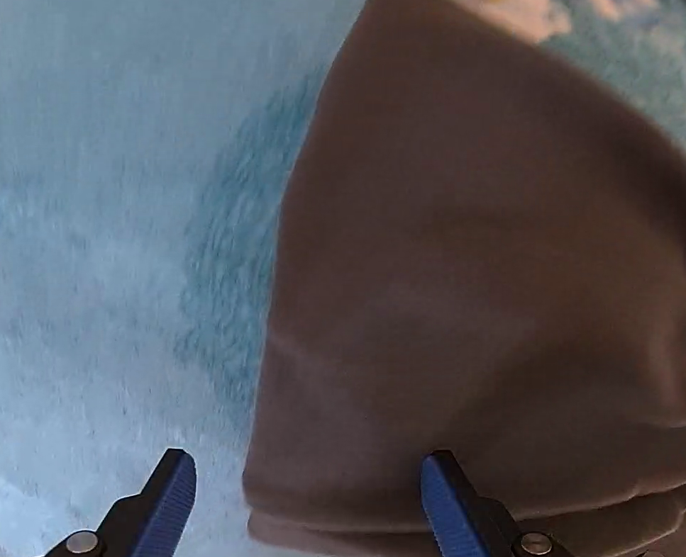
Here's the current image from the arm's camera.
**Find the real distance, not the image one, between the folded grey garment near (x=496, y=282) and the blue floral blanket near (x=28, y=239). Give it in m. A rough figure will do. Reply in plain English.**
Straight-line distance, the folded grey garment near (x=496, y=282) to the blue floral blanket near (x=28, y=239): 0.17 m.

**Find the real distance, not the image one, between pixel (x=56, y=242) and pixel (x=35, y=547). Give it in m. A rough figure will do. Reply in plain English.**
Straight-line distance, pixel (x=56, y=242) to pixel (x=35, y=547): 0.15 m.

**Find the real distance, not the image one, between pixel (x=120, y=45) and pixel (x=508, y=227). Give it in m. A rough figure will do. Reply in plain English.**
Straight-line distance, pixel (x=120, y=45) to pixel (x=508, y=227): 0.16 m.

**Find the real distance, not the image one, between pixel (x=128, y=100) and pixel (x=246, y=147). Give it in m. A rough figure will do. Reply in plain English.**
Straight-line distance, pixel (x=128, y=100) to pixel (x=246, y=147): 0.05 m.

